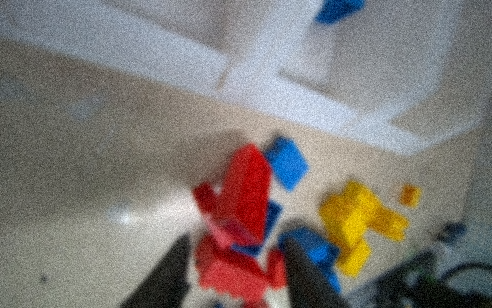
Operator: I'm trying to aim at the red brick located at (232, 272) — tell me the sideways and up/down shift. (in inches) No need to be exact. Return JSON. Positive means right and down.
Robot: {"right_in": 0, "down_in": 2}
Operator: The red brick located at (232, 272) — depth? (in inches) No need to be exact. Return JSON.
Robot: {"value_in": 5}
